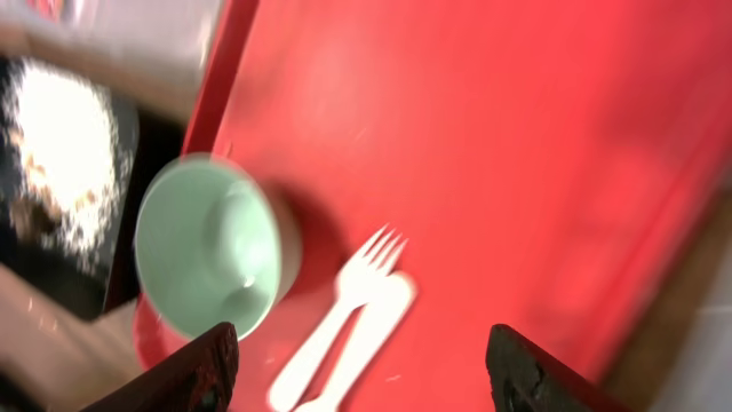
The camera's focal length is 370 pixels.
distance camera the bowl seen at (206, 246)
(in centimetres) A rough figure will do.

28 cm

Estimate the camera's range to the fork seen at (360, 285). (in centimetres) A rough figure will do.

24 cm

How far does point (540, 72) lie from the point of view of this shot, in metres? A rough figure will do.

0.20 m

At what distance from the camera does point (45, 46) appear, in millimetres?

349 mm

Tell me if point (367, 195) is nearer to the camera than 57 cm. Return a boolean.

True

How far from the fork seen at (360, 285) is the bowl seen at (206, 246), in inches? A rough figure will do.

5 in

